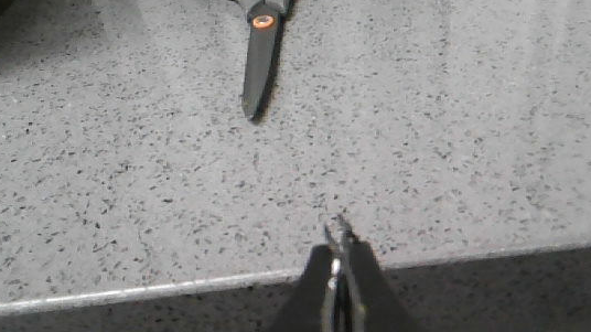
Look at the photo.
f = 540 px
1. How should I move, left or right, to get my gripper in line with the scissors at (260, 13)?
left
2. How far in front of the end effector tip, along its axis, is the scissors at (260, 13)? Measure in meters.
0.207 meters
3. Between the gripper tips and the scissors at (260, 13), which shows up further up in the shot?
the scissors at (260, 13)
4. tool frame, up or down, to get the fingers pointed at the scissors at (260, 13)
up
